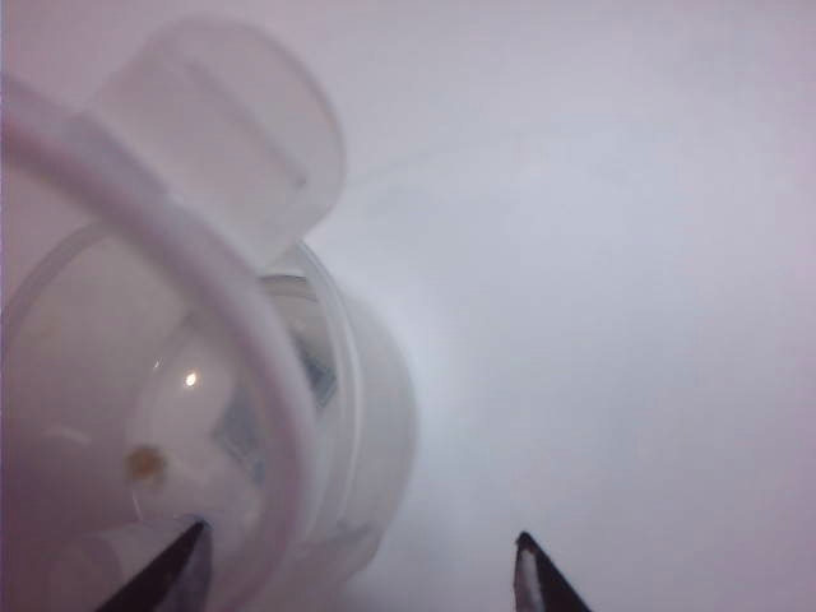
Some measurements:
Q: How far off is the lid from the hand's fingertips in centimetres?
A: The gap is 21.4 cm.
